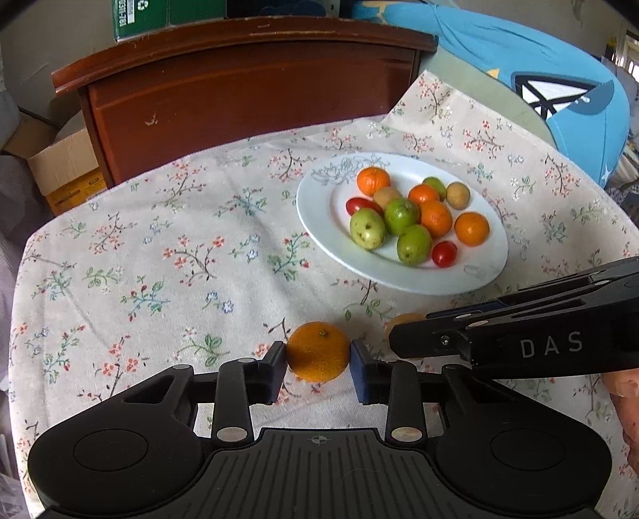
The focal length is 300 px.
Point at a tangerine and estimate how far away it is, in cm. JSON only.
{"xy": [318, 351], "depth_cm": 14.1}
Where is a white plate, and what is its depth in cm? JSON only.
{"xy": [399, 279], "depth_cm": 20.4}
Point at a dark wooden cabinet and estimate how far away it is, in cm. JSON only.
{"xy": [239, 100], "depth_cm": 28.6}
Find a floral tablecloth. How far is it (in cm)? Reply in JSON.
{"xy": [159, 260], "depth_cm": 21.9}
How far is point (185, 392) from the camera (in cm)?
8.0
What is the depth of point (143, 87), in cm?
21.6
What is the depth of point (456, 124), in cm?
34.8
